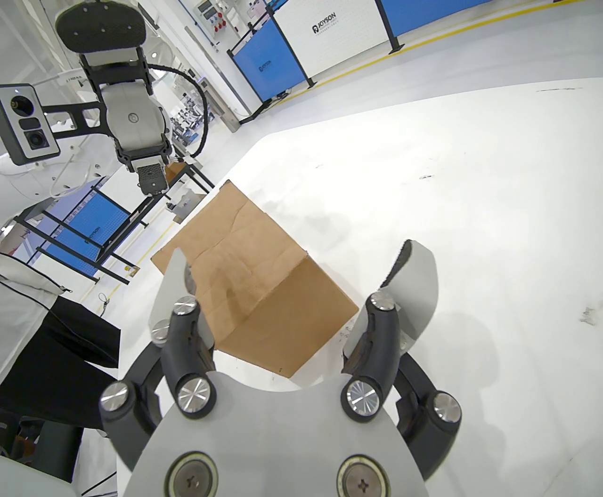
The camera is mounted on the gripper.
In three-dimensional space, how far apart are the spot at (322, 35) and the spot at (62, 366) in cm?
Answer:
~346.5 cm
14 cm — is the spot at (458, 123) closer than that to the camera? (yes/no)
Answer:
No
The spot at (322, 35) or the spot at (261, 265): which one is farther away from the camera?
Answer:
The spot at (322, 35)
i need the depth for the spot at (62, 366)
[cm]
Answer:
~60.7 cm
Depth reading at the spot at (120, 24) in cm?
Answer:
~14.4 cm
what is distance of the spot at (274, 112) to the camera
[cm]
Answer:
~338.2 cm
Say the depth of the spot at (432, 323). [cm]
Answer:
~14.1 cm
